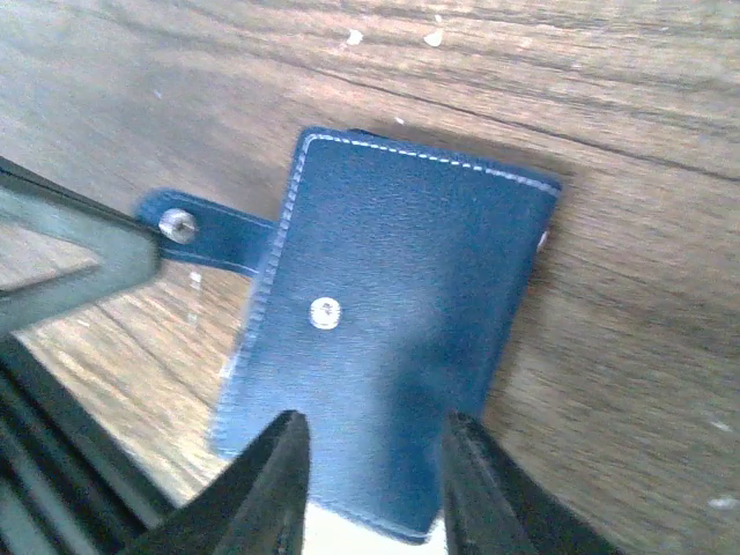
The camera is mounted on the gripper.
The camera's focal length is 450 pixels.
**Question:** distance camera pixel (175, 266)
Measure in m.
**Answer:** Approximately 0.199 m.

**Question:** Of pixel (624, 248) and pixel (364, 111), which sits deeper in the scene?
**Answer:** Pixel (364, 111).

**Question:** camera to pixel (54, 397) distance pls
Measure in m.
**Answer:** Approximately 0.227 m.

**Question:** Quick sanity check: pixel (560, 431) more than 0.07 m out from the camera?
**Answer:** Yep.

**Question:** What's the range from the camera to pixel (197, 401), in m?
**Answer:** Approximately 0.183 m.

**Question:** From where this photo was taken, how far away is pixel (156, 157), in m?
**Answer:** Approximately 0.216 m.

**Question:** How far are pixel (175, 266) and pixel (54, 397) from each other, in m?
**Answer:** Approximately 0.103 m.

